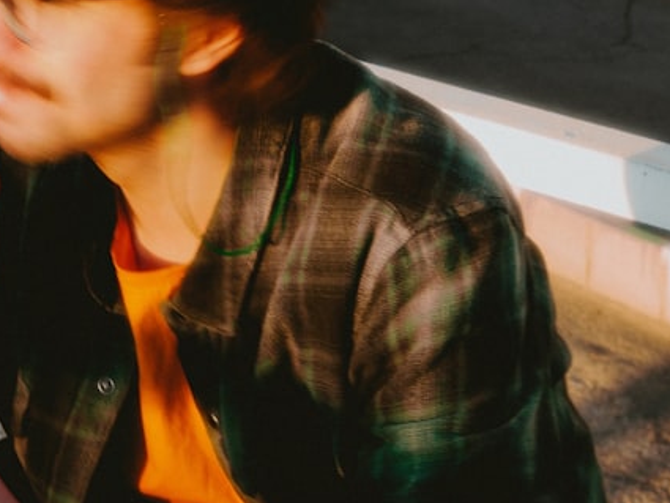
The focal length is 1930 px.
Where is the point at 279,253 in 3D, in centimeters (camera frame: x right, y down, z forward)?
(-4, 0, 157)

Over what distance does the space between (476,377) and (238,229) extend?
0.80ft

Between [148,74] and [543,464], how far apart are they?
1.43 feet

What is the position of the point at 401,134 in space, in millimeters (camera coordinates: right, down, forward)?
(53, -93, 1547)

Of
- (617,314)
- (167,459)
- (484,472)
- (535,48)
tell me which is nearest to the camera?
(484,472)

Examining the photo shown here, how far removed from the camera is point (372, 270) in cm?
151

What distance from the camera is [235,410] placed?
160cm

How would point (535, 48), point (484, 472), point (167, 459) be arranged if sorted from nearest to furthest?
point (484, 472), point (167, 459), point (535, 48)

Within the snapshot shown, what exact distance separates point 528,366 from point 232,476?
0.94ft

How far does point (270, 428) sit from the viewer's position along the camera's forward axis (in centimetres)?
161

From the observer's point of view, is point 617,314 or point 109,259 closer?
point 109,259

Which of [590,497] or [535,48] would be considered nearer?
[590,497]

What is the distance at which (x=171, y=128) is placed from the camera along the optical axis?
1.60 metres

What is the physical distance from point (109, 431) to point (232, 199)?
253 mm

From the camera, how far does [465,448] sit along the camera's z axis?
1453 millimetres

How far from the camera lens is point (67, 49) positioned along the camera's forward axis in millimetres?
1515

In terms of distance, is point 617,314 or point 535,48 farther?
point 535,48

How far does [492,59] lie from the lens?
20.9 ft

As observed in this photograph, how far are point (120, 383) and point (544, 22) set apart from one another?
5.27m

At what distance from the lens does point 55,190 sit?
5.61 ft

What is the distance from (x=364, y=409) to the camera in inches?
61.2

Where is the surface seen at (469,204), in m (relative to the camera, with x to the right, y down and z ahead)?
(0.10, -0.04, 1.50)

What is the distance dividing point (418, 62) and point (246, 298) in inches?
187
